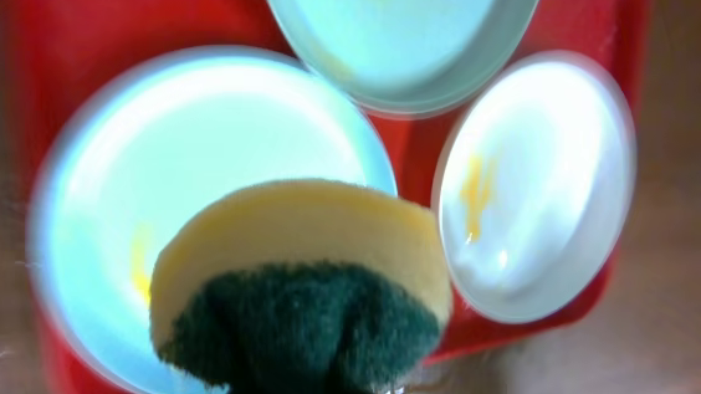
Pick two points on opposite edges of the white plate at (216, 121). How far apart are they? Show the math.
True size: about 18.6 cm
Edges: (72, 345), (305, 72)
Size in the image = sqrt((305 - 72)^2 + (345 - 72)^2) = 359 px
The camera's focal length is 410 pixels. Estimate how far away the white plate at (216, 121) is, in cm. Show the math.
Distance from the camera = focal length * true size / size in the image = 410 * 18.6 / 359 = 21.2 cm
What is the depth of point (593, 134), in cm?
32.5
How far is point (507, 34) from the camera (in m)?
0.261
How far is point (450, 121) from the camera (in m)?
0.277
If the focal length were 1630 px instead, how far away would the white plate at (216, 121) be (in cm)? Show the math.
Distance from the camera = focal length * true size / size in the image = 1630 * 18.6 / 359 = 84.5 cm
